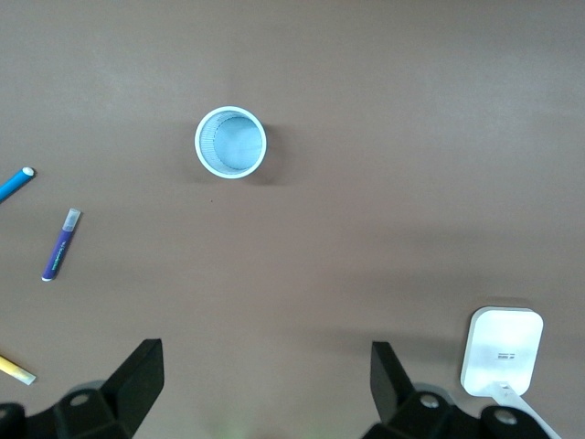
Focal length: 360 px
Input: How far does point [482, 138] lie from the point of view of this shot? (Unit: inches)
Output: 21.5 in
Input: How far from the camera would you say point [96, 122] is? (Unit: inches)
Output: 21.0 in
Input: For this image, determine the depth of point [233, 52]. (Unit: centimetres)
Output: 51.5 cm
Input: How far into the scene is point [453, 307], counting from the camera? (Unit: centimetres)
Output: 60.6 cm
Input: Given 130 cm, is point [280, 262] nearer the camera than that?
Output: yes
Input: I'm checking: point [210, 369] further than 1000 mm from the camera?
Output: no
